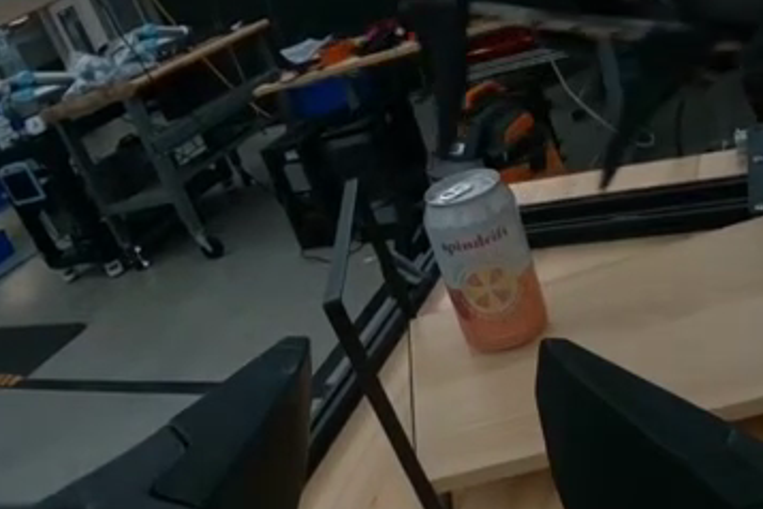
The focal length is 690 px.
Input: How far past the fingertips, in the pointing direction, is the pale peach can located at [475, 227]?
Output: ~344 mm
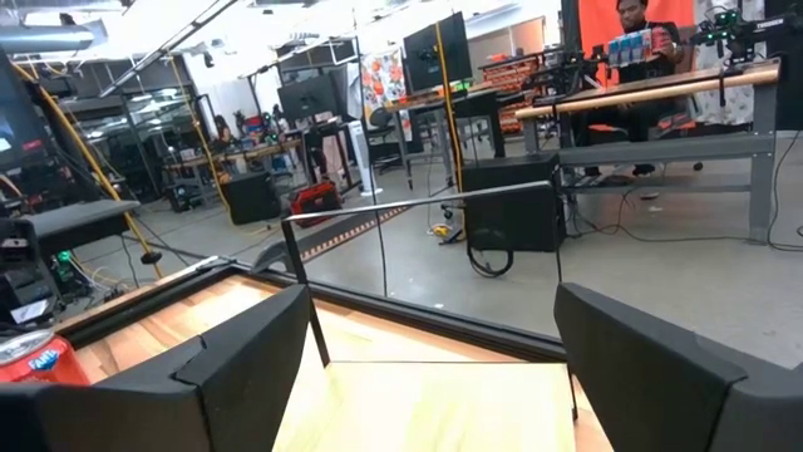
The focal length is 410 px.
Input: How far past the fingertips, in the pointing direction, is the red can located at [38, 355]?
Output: ~180 mm
